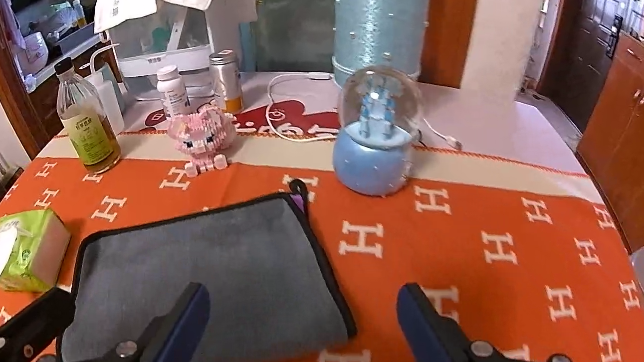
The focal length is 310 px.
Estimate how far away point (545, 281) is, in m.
0.28
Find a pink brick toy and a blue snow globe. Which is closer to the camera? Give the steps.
Pink brick toy: pixel (203, 132), depth ≈ 38.1 cm
Blue snow globe: pixel (380, 101), depth ≈ 30.9 cm
Comparison: 30.9 < 38.1
Closer to the camera: blue snow globe
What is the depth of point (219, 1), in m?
0.46
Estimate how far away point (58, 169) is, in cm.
45.0
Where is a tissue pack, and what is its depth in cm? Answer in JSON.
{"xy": [45, 248], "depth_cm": 28.0}
